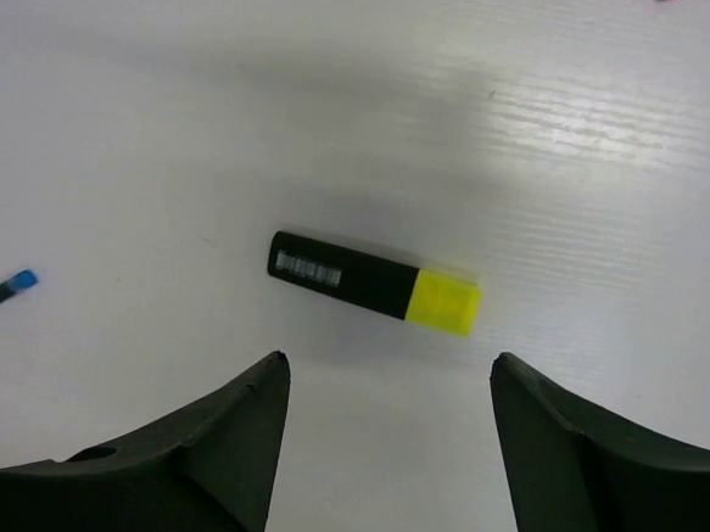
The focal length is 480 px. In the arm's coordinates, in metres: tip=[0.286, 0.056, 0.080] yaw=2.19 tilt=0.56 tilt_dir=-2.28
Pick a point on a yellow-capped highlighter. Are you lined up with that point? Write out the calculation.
Yellow-capped highlighter: at (404, 292)
Going straight down, the gripper lands at: (416, 285)
Offset right in the image: about -0.006 m
Offset up in the image: about -0.003 m
Image right, in the arm's axes = (cos(yaw), sin(yaw)) = (cos(2.19), sin(2.19)) = (-0.580, 0.814)
Image up, in the arm's axes = (-sin(yaw), cos(yaw)) = (-0.814, -0.580)
Move = offset right * image right + offset up * image up = -0.006 * (-0.580, 0.814) + (-0.003) * (-0.814, -0.580) = (0.006, -0.003) m
New position = tip + move = (0.286, 0.056) + (0.006, -0.003) = (0.292, 0.053) m
Distance to move = sqrt(0.006^2 + (-0.003)^2) = 0.007 m
Lined up (within 0.02 m)? 0.007 < 0.02, so yes
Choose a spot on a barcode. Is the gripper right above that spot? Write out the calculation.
Barcode: at (296, 266)
Going straight down, the gripper lands at: (416, 285)
Offset right in the image: about -0.058 m
Offset up in the image: about 0.008 m
Image right, in the arm's axes = (cos(yaw), sin(yaw)) = (cos(2.19), sin(2.19)) = (-0.580, 0.814)
Image up, in the arm's axes = (-sin(yaw), cos(yaw)) = (-0.814, -0.580)
Move = offset right * image right + offset up * image up = -0.058 * (-0.580, 0.814) + 0.008 * (-0.814, -0.580) = (0.027, -0.052) m
New position = tip + move = (0.286, 0.056) + (0.027, -0.052) = (0.313, 0.004) m
Distance to move = sqrt(0.027^2 + (-0.052)^2) = 0.059 m
Lined up (within 0.02 m)? 0.059 >= 0.02, so no
